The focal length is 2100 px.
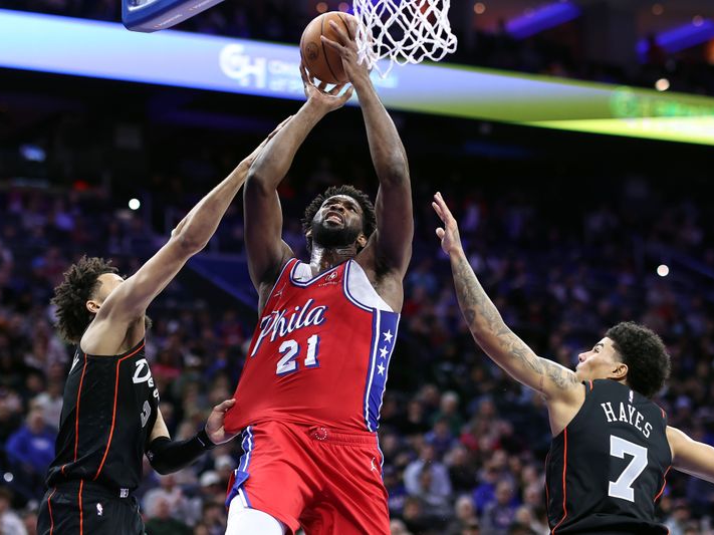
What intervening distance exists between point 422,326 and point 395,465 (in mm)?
7488

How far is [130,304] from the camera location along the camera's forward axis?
8.17 metres

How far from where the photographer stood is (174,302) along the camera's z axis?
89.6 feet

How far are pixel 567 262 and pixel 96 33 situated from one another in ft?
36.8

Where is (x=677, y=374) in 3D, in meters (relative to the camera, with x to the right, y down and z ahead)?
(4.46, 1.50, 29.19)

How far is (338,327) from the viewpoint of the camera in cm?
806

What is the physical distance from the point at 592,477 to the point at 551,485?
0.22 metres

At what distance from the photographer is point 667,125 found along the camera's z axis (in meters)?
37.5

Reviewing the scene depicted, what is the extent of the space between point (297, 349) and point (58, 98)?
30.0 metres

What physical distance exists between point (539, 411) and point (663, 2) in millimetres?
20833

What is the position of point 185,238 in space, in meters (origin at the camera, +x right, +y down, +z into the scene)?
(-0.67, -0.11, 8.22)

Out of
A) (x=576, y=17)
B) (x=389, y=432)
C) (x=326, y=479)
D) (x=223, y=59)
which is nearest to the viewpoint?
(x=326, y=479)

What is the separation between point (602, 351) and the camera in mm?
8596

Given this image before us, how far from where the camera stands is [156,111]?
38148mm

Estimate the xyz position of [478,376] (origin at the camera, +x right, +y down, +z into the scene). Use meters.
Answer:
(1.45, 1.31, 25.01)

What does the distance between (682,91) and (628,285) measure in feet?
14.8

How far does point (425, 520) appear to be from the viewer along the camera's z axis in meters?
18.8

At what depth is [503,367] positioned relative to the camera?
326 inches

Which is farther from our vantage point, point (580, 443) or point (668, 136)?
point (668, 136)

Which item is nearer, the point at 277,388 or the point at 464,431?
the point at 277,388

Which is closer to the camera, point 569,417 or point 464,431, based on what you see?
point 569,417

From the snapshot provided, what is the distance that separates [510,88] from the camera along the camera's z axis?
3511 cm

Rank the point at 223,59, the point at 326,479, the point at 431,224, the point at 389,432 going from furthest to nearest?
1. the point at 431,224
2. the point at 223,59
3. the point at 389,432
4. the point at 326,479
